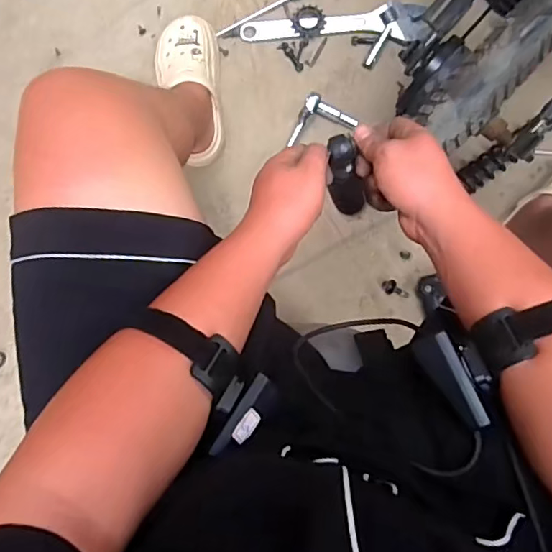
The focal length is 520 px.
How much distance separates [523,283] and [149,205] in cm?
28.4

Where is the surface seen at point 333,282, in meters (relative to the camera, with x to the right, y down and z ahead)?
(0.101, 0.005, 0.941)

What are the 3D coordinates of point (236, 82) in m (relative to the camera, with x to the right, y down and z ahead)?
(-0.075, -0.369, 0.936)

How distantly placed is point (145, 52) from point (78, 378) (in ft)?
2.58

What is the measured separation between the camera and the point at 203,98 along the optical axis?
0.82 m

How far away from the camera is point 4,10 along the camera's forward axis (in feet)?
3.10

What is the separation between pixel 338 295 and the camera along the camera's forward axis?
0.94 meters

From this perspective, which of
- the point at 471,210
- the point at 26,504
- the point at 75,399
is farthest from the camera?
the point at 471,210

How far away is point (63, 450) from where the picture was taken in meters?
0.32

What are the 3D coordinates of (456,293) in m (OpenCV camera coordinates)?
(0.137, 0.011, 0.407)

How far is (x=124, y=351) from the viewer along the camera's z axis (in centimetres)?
35.4

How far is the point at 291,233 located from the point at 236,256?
55 millimetres

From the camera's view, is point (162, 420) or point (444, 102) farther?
point (444, 102)

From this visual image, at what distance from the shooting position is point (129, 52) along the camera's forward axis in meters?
0.94

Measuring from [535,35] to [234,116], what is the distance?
1.786 ft

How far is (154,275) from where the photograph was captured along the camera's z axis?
0.49 m

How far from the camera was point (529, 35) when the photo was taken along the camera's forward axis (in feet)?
1.71

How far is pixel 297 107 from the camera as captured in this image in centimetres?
92.0

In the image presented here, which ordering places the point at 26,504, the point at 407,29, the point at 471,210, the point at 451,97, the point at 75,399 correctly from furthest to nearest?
the point at 407,29 > the point at 451,97 > the point at 471,210 > the point at 75,399 > the point at 26,504

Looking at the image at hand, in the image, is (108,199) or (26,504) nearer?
(26,504)

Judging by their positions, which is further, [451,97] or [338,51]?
[338,51]

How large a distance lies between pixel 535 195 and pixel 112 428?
76.6 cm

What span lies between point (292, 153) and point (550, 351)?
262 millimetres
